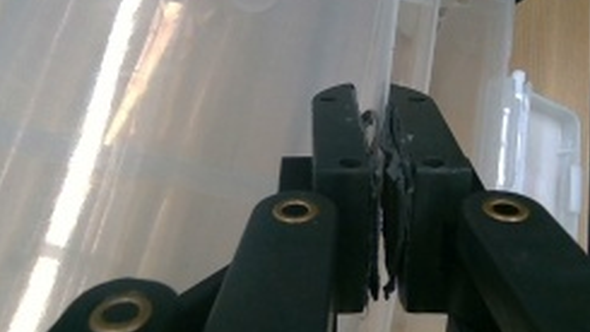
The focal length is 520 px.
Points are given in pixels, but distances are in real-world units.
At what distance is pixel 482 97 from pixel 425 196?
0.125 m

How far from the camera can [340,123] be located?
0.347 feet

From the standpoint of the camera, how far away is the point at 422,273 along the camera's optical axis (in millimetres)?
87

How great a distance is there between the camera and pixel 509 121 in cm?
18.2

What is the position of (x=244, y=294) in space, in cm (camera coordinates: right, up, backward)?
(-0.6, -1.5, -6.3)

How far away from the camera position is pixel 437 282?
0.087 meters

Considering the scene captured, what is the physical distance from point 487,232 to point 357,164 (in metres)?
0.025

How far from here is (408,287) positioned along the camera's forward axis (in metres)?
0.088

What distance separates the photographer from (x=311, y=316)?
2.32 inches

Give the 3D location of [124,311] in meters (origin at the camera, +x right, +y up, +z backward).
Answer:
(-0.021, -0.018, -0.066)

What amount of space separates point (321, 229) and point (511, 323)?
2.7cm

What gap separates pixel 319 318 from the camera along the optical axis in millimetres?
58

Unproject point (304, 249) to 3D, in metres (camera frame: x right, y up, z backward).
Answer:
(0.001, -0.011, -0.070)

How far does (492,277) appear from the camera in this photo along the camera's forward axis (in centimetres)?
6.6

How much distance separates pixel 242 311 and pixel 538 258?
0.038 m

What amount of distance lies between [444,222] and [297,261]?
0.098 feet

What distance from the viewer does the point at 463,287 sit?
0.080 metres

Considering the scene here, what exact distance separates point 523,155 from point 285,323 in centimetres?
17.7
